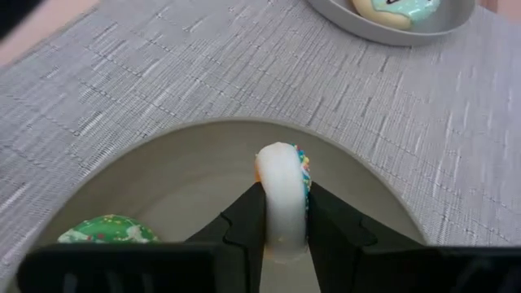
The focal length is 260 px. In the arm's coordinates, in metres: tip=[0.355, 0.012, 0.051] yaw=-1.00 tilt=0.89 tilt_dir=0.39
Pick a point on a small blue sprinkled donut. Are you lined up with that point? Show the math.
Small blue sprinkled donut: at (282, 191)
Spot straight below the gripper: (286, 195)
Error right in the image ≈ -0.007 m
Error up in the image ≈ -0.006 m
Image right, in the arm's axes = (cos(yaw), sin(yaw)) = (cos(-1.00), sin(-1.00)) = (0.540, -0.841)
Image up, in the arm's axes = (-sin(yaw), cos(yaw)) = (0.841, 0.540)
Move = error right · image right + error up · image up = -0.007 · (0.540, -0.841) + (-0.006) · (0.841, 0.540) = (-0.009, 0.003) m
New position = tip + move = (0.355, 0.012) + (-0.009, 0.003) = (0.346, 0.015) m
Length of the move = √((-0.009)² + 0.003²) = 0.009 m
Lined up (within 0.02 m)? 0.009 < 0.02, so yes
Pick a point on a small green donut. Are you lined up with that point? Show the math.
Small green donut: at (109, 229)
Spot straight below the gripper: (286, 195)
Error right in the image ≈ -0.074 m
Error up in the image ≈ -0.010 m
Image right, in the arm's axes = (cos(yaw), sin(yaw)) = (cos(-1.00), sin(-1.00)) = (0.540, -0.841)
Image up, in the arm's axes = (-sin(yaw), cos(yaw)) = (0.841, 0.540)
Move = error right · image right + error up · image up = -0.074 · (0.540, -0.841) + (-0.010) · (0.841, 0.540) = (-0.048, 0.057) m
New position = tip + move = (0.355, 0.012) + (-0.048, 0.057) = (0.307, 0.069) m
Length of the move = √((-0.048)² + 0.057²) = 0.075 m
Lined up (within 0.02 m)? 0.075 ≥ 0.02, so no
